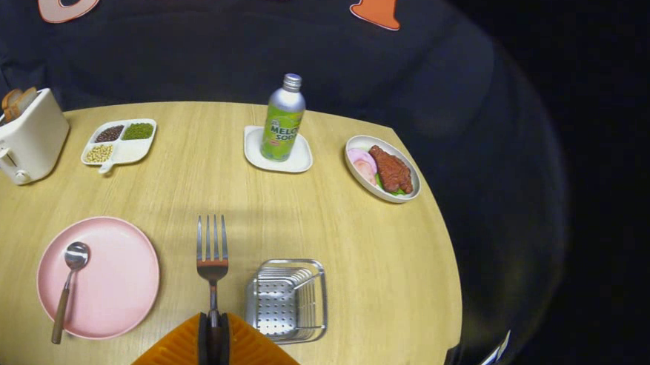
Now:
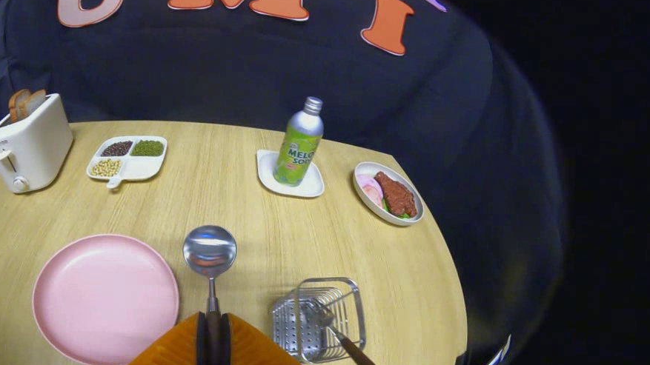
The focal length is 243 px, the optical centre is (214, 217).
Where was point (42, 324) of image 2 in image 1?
[47, 305]
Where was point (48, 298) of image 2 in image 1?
[50, 280]
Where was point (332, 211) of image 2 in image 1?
[319, 186]
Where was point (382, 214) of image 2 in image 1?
[373, 190]
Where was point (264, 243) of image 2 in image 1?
[246, 219]
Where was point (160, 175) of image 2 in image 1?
[149, 156]
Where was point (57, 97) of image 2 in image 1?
[48, 92]
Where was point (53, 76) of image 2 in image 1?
[47, 67]
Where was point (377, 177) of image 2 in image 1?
[371, 151]
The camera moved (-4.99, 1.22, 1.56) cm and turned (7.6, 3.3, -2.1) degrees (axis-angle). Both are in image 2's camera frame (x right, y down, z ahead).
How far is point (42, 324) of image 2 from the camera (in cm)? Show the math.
In image 1: (47, 305)
Lens distortion: too large to triangulate
Estimated depth: about 22.8 cm
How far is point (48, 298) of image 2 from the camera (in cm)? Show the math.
In image 1: (50, 280)
Lens distortion: too large to triangulate
Estimated depth: about 26.4 cm
